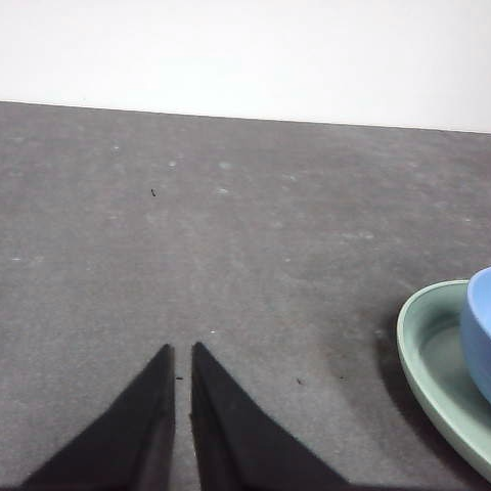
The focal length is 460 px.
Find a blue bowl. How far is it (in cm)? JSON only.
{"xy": [484, 340], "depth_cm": 24.3}
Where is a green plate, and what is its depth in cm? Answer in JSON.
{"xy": [445, 391], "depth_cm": 28.3}
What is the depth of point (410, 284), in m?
0.381
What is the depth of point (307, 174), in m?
0.561
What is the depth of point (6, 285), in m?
0.326
